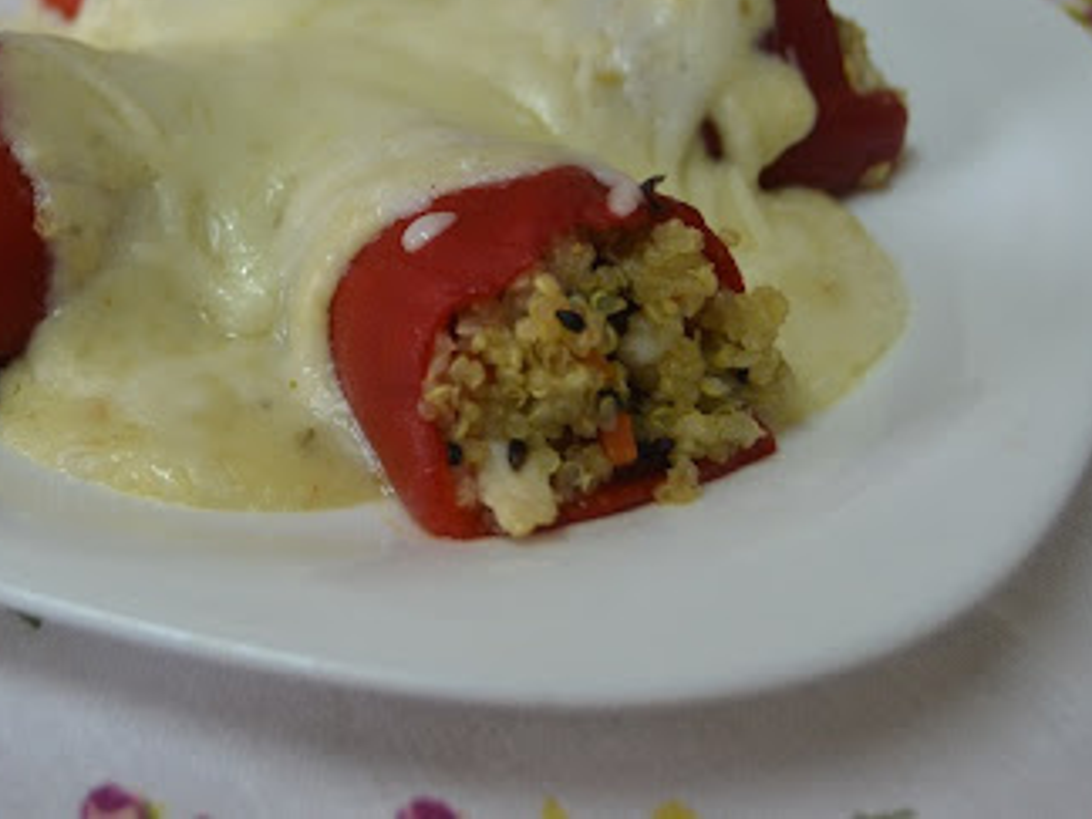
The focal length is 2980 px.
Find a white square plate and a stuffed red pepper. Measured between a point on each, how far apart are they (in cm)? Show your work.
White square plate: pixel (345, 588), depth ≈ 39.3 cm
Stuffed red pepper: pixel (554, 355), depth ≈ 41.2 cm
Offset across the image ≈ 4.1 cm
Depth offset = 41.2 − 39.3 = 1.9 cm
Straight-line distance = √(offset across the image² + depth offset²) = √(4.1² + 1.9²) = 4.5 cm
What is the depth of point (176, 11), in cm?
50.4
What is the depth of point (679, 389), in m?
0.421
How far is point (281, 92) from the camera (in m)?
0.465
